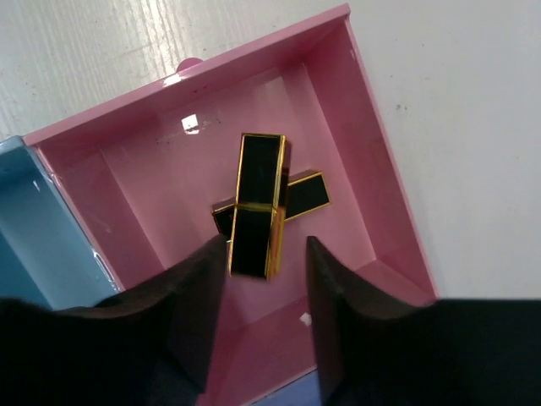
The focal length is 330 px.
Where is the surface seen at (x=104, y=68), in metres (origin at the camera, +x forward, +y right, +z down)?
(0.197, -0.104, -0.079)

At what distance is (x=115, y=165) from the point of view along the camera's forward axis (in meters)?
0.205

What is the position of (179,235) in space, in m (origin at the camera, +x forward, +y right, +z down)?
(0.222, -0.066, 0.023)

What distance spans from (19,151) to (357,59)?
6.02 inches

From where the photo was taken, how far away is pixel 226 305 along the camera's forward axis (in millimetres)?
238

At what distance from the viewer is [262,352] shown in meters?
0.209

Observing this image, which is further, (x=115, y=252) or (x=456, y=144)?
(x=456, y=144)

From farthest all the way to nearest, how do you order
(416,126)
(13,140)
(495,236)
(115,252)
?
1. (495,236)
2. (416,126)
3. (115,252)
4. (13,140)

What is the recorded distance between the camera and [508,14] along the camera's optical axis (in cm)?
24.5

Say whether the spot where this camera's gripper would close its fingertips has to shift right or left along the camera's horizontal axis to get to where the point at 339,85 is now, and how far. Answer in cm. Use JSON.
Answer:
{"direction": "right", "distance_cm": 4.0}

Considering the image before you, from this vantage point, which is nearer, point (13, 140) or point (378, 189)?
point (13, 140)

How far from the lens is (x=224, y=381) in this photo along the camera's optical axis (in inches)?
7.79

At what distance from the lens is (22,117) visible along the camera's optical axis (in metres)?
0.193

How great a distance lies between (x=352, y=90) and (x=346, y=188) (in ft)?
0.275

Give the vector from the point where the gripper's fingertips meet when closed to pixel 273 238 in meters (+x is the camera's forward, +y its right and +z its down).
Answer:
(0.021, 0.004, 0.000)

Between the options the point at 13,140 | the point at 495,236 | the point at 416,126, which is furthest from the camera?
the point at 495,236

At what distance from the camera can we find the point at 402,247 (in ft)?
0.663

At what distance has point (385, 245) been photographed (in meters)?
0.227

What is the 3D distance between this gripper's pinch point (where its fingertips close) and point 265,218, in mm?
21

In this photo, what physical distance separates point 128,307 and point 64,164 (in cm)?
11.1

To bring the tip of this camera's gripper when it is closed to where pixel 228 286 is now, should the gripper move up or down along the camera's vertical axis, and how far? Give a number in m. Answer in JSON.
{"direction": "down", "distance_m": 0.042}

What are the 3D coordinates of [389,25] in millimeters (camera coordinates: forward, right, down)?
(228, 77, -121)

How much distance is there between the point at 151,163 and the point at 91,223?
0.069m

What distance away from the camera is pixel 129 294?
0.268ft

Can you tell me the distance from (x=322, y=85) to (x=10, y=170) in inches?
6.98

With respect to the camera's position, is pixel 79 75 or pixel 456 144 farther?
pixel 456 144

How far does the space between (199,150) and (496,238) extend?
25.7 centimetres
